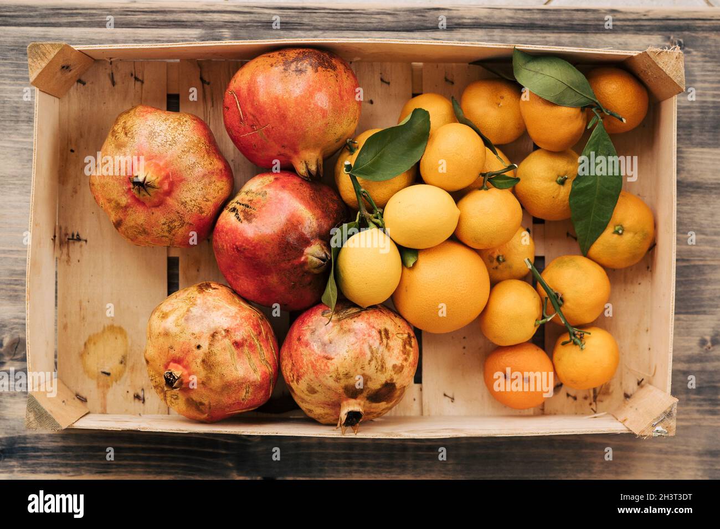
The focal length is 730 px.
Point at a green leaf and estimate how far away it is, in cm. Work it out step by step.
Location: (595, 188)
Edge pixels: (584, 255), (601, 119)
Size in pixels = sqrt((601 - 584)^2 + (255 - 119)^2) = 137 px
True size: about 10.0 cm
Depth = focal length * true size / size in pixels = 730 * 10.0 / 137 = 53.3 cm
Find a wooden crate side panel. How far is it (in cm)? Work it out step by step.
Location: (371, 426)
Edge pixels: (77, 426), (626, 431)
Size in pixels = sqrt((626 - 77)^2 + (431 - 426)^2) = 549 px
True size: about 41.0 cm
Depth = focal length * true size / size in pixels = 730 * 41.0 / 549 = 54.5 cm
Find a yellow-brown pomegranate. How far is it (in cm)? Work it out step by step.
Location: (211, 352)
Edge pixels: (168, 298), (252, 409)
Size in pixels = sqrt((252 - 168)^2 + (409 - 298)^2) = 139 px
True size: about 9.9 cm
Depth = focal length * true size / size in pixels = 730 * 9.9 / 139 = 52.0 cm
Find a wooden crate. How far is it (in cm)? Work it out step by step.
Location: (142, 271)
Edge pixels: (31, 221), (671, 281)
Size in pixels = sqrt((671 - 31)^2 + (281 - 221)^2) = 643 px
True size: about 51.3 cm
Depth = focal length * true size / size in pixels = 730 * 51.3 / 643 = 58.2 cm
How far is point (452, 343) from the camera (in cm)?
58.6
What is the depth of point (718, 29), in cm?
59.2
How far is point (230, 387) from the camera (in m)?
0.512
